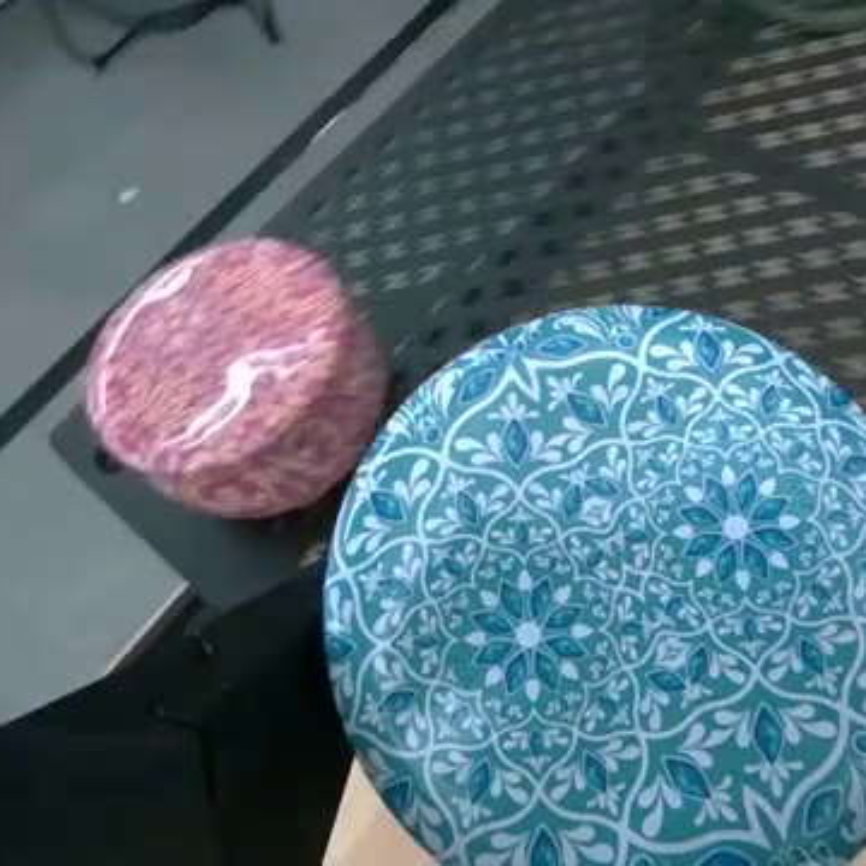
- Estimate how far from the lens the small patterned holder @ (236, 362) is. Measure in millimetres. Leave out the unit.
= 169
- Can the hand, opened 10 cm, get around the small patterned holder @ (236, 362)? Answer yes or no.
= yes
